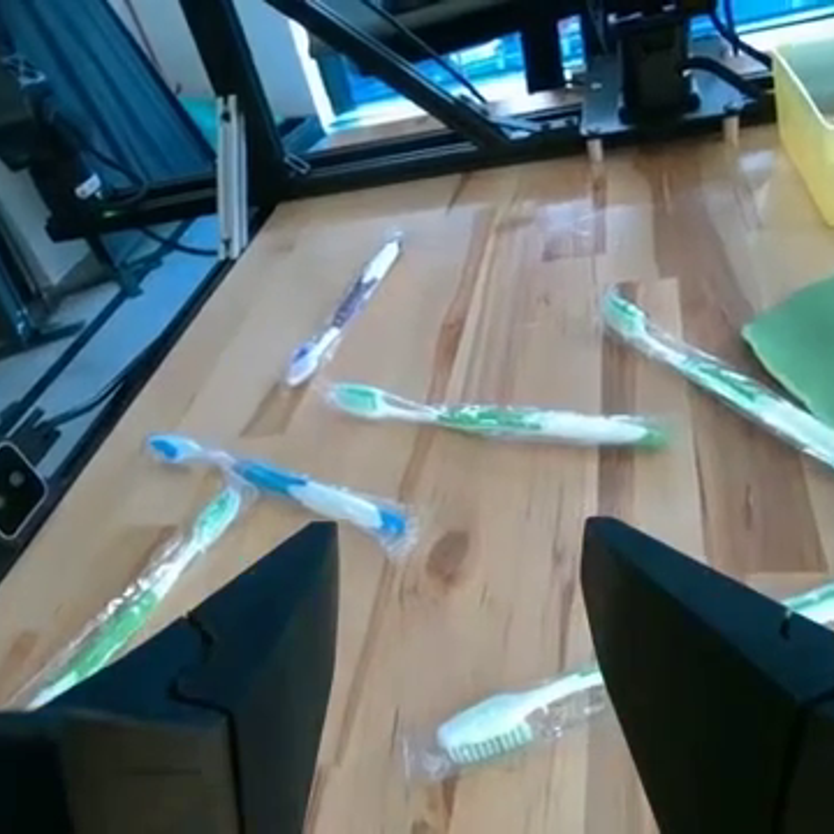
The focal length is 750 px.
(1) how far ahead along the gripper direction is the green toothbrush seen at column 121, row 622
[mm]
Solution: 199 mm.
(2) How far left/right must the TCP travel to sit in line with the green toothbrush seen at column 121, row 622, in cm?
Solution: Left by 14.3 cm.
